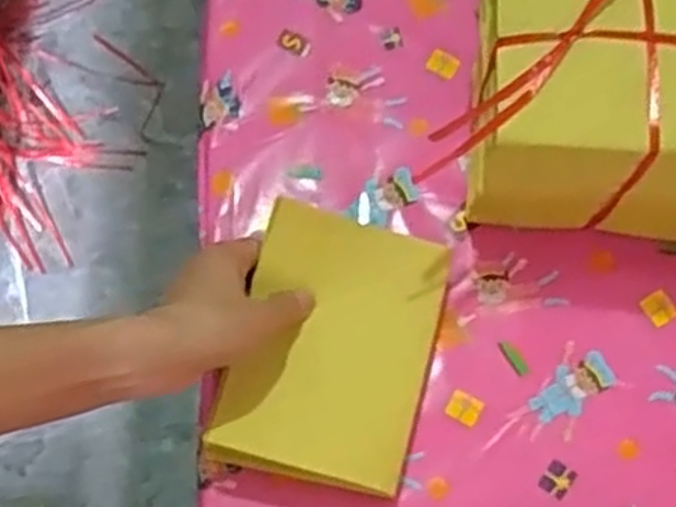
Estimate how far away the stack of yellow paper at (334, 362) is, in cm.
56.2
